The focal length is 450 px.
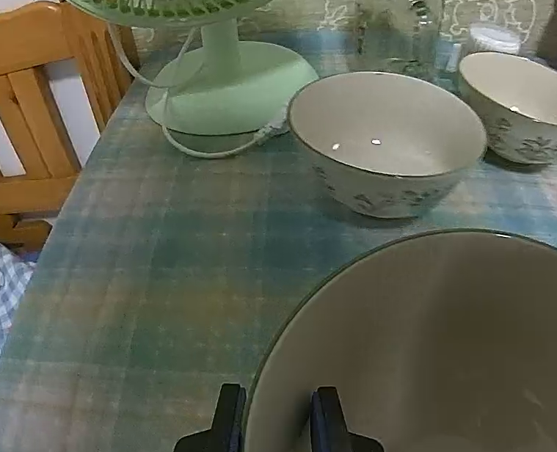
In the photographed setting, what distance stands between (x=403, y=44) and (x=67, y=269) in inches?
13.30

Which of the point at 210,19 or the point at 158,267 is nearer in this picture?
the point at 158,267

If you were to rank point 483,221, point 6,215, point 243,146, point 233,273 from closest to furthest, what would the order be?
1. point 233,273
2. point 483,221
3. point 243,146
4. point 6,215

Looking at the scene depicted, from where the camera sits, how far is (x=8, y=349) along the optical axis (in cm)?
24.5

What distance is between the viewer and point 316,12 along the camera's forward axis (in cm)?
50.4

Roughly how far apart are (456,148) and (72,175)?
578mm

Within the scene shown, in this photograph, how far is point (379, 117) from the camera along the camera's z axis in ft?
1.051

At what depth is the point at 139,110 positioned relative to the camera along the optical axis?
0.430 metres

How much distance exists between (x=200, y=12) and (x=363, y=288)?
26.4 cm

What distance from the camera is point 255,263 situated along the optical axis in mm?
288

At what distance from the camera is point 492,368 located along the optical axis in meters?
0.137

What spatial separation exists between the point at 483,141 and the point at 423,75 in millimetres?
180

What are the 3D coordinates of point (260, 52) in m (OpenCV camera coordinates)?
(-0.019, -0.189, 0.465)

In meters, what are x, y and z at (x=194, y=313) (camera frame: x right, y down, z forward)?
(-0.051, 0.052, 0.263)

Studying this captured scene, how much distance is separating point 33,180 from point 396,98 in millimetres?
602

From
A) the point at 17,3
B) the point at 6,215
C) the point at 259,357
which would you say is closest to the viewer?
the point at 259,357

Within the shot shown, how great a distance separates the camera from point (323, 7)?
499mm

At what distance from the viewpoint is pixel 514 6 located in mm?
464

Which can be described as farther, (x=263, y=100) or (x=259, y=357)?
(x=263, y=100)

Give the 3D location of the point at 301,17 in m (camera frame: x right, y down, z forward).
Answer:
(0.028, -0.256, 0.510)

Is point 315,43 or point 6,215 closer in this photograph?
point 315,43

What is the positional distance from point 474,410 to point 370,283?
0.065 meters

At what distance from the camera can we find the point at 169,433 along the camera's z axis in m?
0.210
